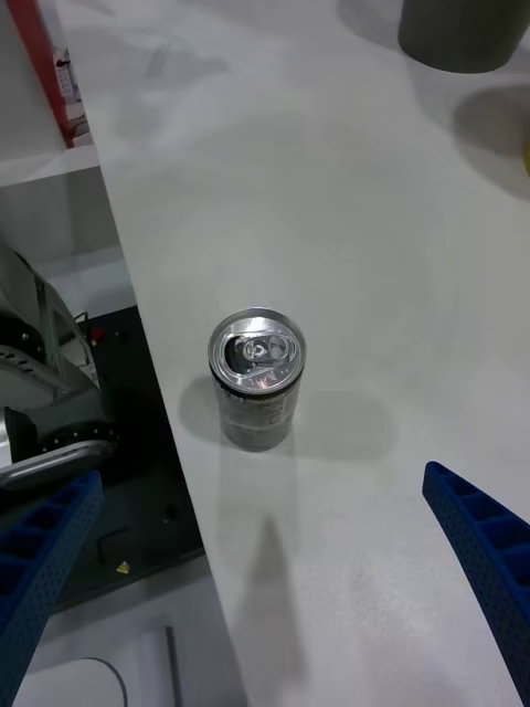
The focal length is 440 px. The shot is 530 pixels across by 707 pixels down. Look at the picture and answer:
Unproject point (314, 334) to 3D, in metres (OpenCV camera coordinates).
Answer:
(0.044, -0.018, 0.355)

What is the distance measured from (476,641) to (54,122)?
140.7cm

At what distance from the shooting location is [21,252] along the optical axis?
4.362 feet

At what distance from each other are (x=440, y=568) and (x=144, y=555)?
27.05 inches

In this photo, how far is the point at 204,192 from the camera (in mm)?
434

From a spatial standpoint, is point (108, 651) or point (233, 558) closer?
point (233, 558)

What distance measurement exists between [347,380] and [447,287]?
135 mm

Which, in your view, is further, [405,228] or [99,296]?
[99,296]

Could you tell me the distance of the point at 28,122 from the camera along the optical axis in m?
1.143

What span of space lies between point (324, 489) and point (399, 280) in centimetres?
20.0

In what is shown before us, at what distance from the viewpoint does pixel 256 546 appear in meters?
0.275

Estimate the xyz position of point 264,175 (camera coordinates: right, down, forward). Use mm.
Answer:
(4, -189, 450)

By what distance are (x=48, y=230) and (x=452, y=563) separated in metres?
1.383

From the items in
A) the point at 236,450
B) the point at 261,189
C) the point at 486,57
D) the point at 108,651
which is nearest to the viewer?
the point at 236,450

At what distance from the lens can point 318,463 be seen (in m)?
0.303

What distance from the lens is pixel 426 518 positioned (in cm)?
28.6

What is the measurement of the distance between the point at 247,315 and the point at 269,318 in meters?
0.012

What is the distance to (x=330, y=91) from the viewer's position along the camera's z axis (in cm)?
52.9

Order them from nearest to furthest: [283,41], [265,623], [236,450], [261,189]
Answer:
[265,623] < [236,450] < [261,189] < [283,41]

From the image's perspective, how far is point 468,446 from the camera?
31.2 centimetres

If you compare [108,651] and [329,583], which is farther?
[108,651]

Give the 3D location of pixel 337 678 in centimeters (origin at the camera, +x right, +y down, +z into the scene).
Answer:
(4.3, 18.2, 24.1)

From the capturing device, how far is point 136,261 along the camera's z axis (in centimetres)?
38.8
